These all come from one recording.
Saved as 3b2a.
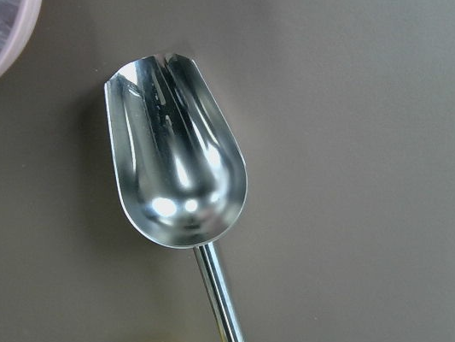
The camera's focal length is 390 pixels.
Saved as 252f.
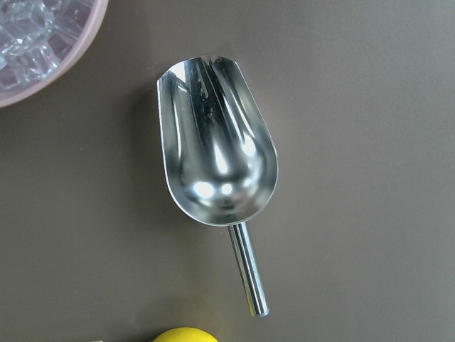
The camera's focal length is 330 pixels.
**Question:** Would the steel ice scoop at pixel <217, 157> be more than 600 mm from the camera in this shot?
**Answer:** no

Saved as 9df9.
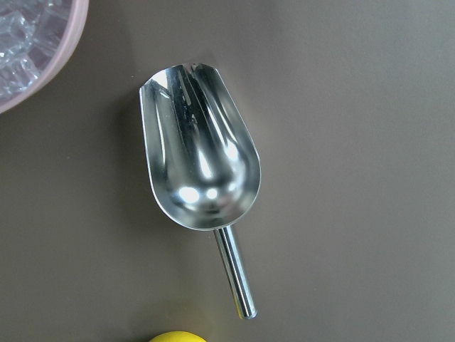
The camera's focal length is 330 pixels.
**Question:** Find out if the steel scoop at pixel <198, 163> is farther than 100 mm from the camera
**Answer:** yes

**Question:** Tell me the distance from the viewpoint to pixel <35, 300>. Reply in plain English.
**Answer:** It's 353 mm away.

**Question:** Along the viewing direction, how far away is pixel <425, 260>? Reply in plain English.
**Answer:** It's 374 mm away.

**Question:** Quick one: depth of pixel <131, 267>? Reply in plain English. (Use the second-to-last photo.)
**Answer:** 348 mm or so.

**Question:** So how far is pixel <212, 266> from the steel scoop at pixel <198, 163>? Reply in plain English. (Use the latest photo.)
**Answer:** They're about 124 mm apart.

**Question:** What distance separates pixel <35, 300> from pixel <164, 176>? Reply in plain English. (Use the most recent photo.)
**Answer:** They're about 211 mm apart.

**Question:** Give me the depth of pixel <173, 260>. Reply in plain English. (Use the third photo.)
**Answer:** 352 mm, roughly.

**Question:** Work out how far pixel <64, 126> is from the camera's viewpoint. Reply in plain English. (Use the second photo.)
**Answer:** It's 302 mm away.

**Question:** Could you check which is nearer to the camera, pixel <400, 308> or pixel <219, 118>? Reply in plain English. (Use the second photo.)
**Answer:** The nearer one is pixel <219, 118>.

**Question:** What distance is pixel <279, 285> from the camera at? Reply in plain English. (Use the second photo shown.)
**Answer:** Around 366 mm.

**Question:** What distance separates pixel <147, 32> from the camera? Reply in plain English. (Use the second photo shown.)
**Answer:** 284 mm from the camera.

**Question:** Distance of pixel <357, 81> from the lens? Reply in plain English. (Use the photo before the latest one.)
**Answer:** I'd say 307 mm.

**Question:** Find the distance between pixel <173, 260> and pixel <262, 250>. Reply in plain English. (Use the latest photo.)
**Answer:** Roughly 97 mm in a straight line.

